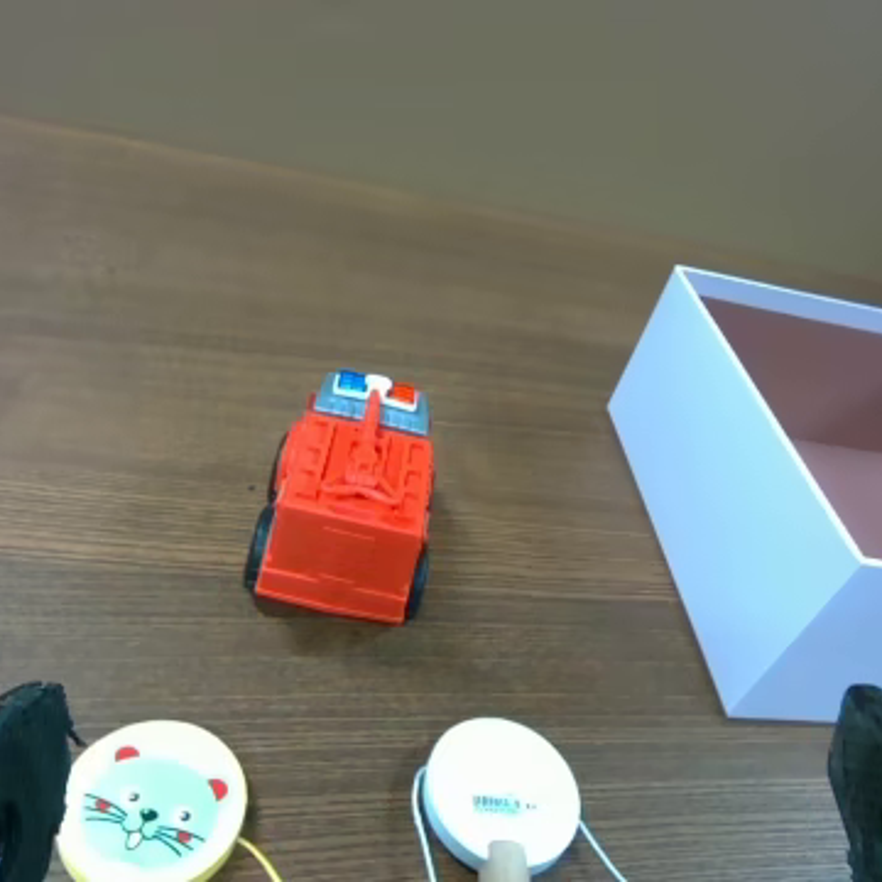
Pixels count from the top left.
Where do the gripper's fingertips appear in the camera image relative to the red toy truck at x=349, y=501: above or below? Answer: The gripper's fingertips appear below the red toy truck at x=349, y=501 in the camera image.
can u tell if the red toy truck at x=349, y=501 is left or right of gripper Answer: For the red toy truck at x=349, y=501, it's left.
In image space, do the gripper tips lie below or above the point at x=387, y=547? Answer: The gripper tips appear below the point at x=387, y=547 in the image.
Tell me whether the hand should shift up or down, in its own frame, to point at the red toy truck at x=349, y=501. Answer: The gripper should go down.
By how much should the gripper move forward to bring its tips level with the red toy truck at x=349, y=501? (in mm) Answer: About 142 mm along the axis.
